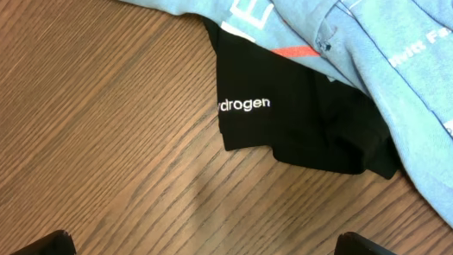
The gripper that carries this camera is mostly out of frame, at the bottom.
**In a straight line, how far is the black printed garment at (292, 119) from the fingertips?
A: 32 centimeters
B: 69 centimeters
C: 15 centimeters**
C

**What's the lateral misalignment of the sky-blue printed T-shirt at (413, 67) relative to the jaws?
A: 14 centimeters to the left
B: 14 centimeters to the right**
B

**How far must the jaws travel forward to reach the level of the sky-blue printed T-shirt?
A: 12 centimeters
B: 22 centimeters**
A

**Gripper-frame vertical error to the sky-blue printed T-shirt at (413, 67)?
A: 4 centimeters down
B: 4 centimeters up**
B

